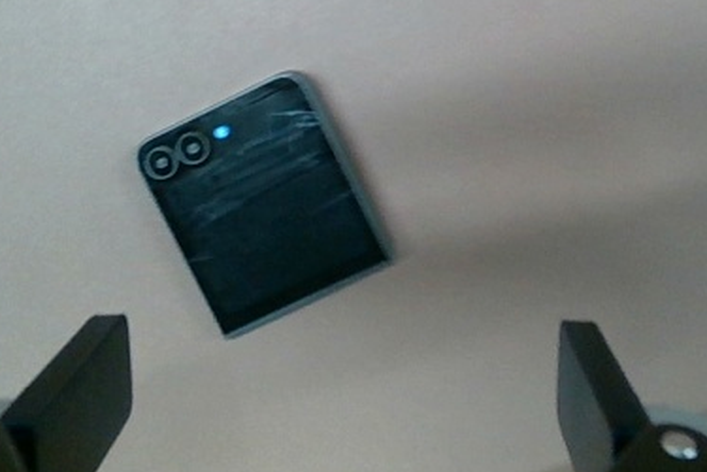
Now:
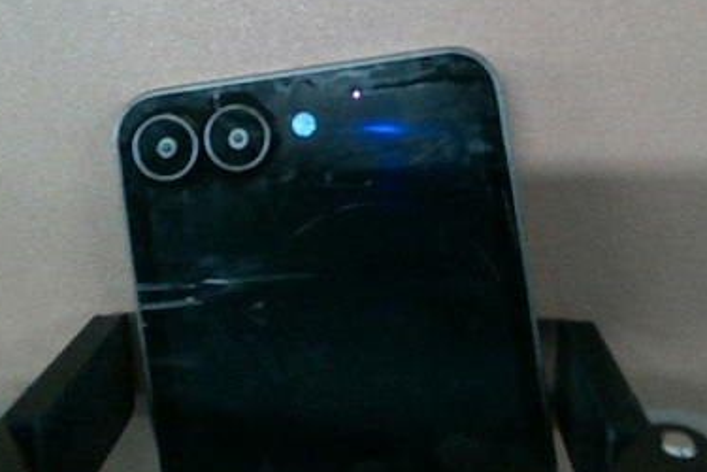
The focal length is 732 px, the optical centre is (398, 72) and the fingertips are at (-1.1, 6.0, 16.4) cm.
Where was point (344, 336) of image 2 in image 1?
[274, 228]
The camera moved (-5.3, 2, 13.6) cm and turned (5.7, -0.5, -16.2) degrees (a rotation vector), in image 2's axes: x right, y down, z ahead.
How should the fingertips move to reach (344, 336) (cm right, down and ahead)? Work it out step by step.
Match in image 1: (274, 228)
Lens distortion: small
Corrected for the turn = (274, 228) rotated by (-5.7, 0.5, 16.2) degrees = (228, 263)
Disparity in x = 228 - 344 = -116 px
Pixels from centre = 228 - 398 = -170 px
Depth = (focal length × move right - pixels from centre × move ahead) / disparity = (732 × (-5.3) - (-170) × 13.6) / (-116) = (-3879.6 - (-2312)) / (-116) = -1567.6 / (-116) = 13.5 cm
Right of the camera = (x - centre x) × depth / focal length = (344 - 398) × 13.5 / 732 = -1.0 cm
Down from the camera = (y - centre y) × depth / focal length = (336 - 72) × 13.5 / 732 = 4.9 cm
From the fingertips = (right, down, depth) - fingertips = (-1.0, 4.9, 13.5) - (-1.1, 6.0, 16.4) = (0.1, -1.1, -2.9) cm
Between the fingers? maybe
